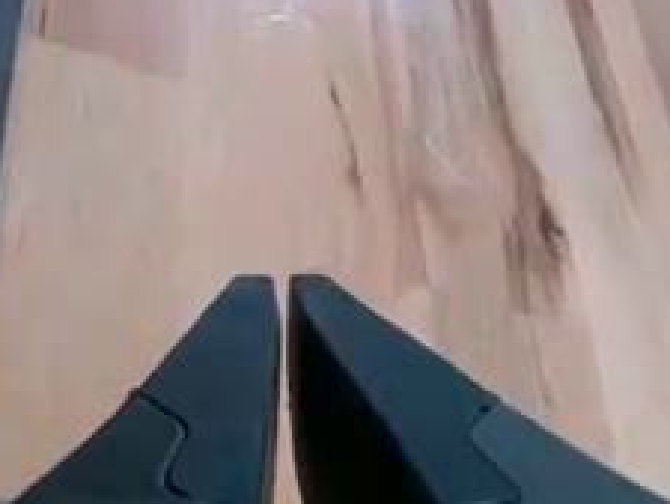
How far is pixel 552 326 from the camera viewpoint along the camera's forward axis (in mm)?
199

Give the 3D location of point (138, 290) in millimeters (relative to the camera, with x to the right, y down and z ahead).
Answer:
(-32, 6, 153)

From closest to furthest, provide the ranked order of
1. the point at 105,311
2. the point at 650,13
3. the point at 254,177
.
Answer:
the point at 105,311
the point at 254,177
the point at 650,13

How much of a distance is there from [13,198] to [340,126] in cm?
7.1

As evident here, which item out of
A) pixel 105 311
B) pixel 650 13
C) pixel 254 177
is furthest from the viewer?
pixel 650 13

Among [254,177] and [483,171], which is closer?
[254,177]

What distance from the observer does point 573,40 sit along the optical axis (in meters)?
0.252

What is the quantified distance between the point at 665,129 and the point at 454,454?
0.204 meters

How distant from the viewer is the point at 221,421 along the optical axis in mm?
70

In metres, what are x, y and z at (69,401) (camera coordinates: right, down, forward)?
(-0.039, 0.022, 0.138)

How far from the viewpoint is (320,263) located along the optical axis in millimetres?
175

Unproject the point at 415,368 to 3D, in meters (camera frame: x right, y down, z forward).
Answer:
(0.006, 0.009, 0.083)

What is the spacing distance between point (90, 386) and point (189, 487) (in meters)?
0.085

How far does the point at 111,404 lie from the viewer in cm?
14.2

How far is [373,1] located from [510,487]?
0.170 meters

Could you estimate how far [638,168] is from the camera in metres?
0.239

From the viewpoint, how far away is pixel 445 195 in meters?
0.201

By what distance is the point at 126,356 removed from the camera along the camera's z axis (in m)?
0.146

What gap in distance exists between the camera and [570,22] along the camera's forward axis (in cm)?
25.7

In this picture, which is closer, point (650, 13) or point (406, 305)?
point (406, 305)

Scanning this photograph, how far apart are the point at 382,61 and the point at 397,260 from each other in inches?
1.95

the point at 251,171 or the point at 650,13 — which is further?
the point at 650,13

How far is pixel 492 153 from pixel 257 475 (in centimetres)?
15.9
